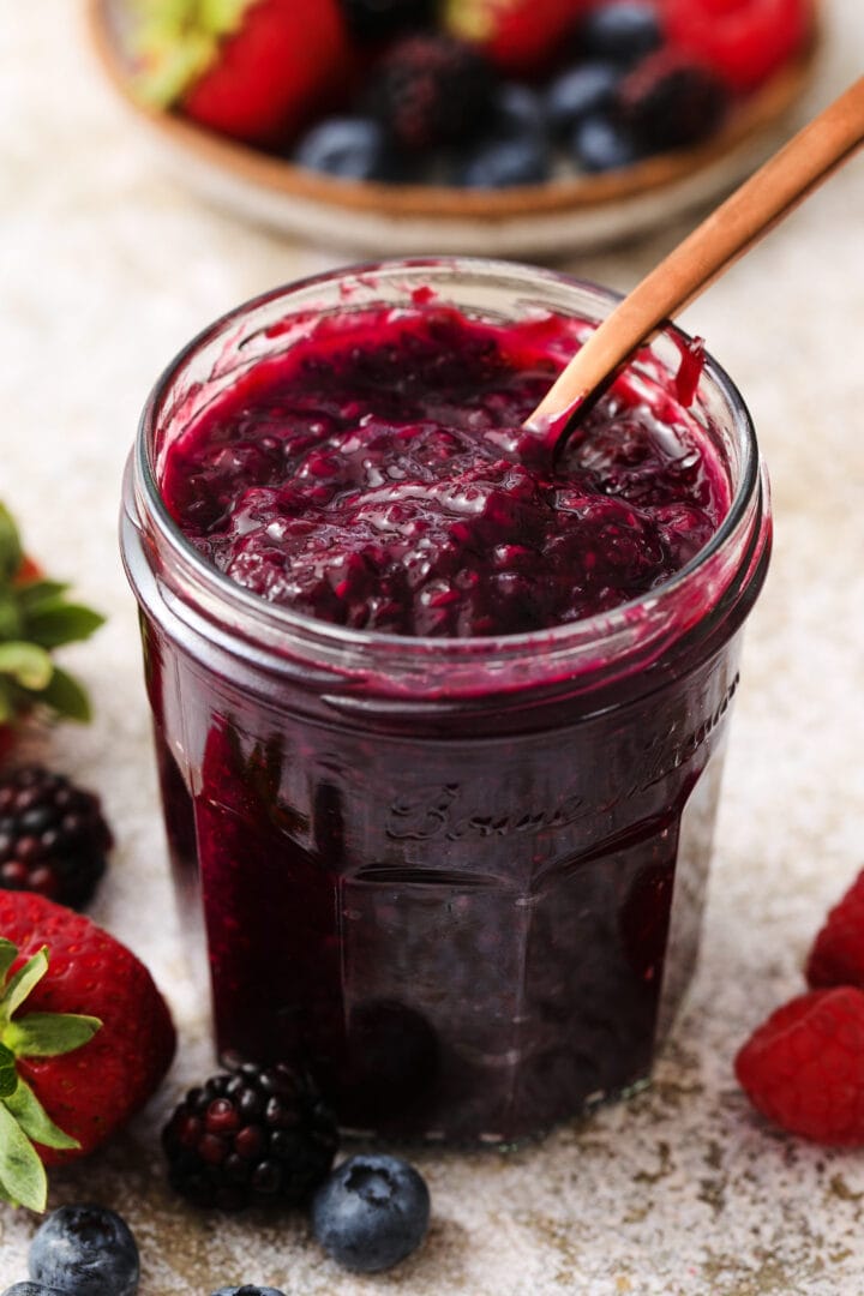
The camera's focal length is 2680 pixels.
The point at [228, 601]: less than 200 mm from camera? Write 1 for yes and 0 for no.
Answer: 0
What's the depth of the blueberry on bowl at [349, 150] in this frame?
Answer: 453 mm.
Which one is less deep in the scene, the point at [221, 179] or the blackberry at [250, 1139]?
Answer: The blackberry at [250, 1139].
